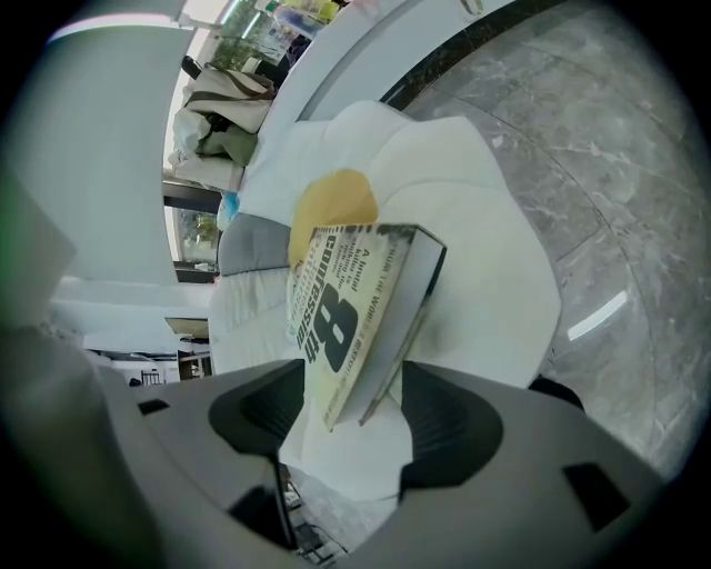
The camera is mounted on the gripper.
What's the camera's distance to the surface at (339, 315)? 13.7 cm
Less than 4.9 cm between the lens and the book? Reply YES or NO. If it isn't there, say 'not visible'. NO
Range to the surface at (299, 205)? 44.0 cm
